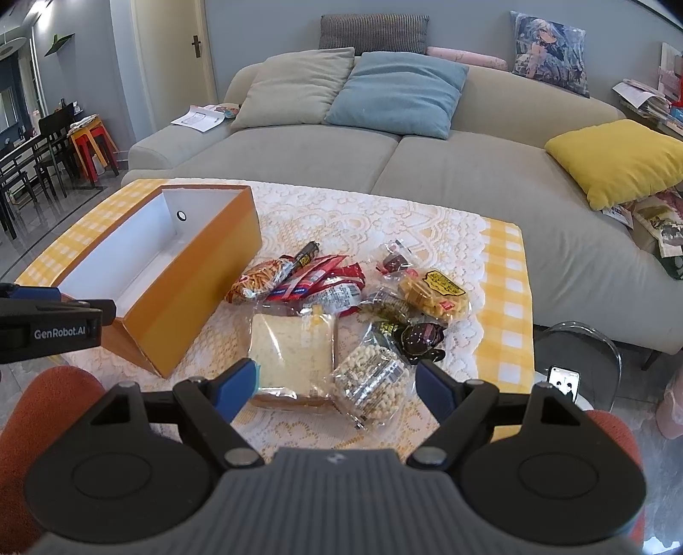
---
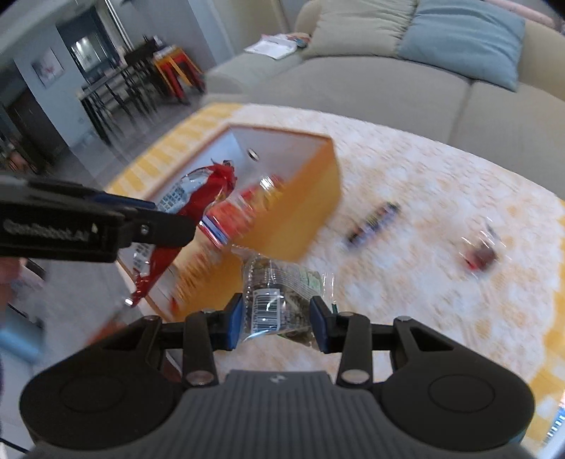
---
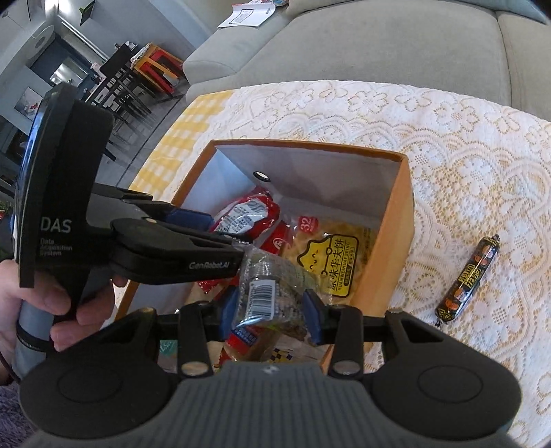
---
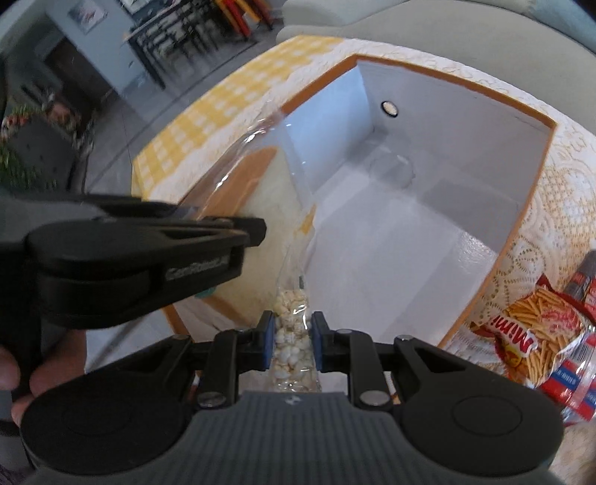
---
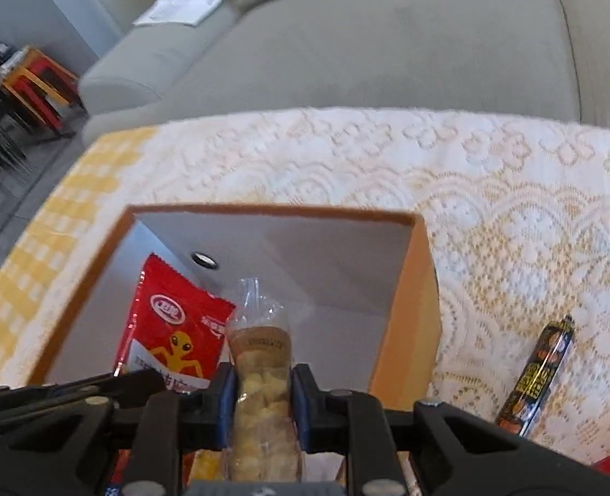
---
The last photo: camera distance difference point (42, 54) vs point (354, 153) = 1.49 m
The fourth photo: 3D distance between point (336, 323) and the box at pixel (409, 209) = 0.13 m
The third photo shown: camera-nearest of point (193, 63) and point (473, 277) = point (473, 277)
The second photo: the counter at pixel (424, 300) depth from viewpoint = 0.27 m
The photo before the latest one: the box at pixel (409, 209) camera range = 0.26 m
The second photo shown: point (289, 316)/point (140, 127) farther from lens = point (140, 127)
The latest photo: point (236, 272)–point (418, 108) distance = 0.27 m
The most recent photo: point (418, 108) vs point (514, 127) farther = point (418, 108)
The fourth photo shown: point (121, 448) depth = 0.03 m
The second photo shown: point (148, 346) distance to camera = 0.07 m
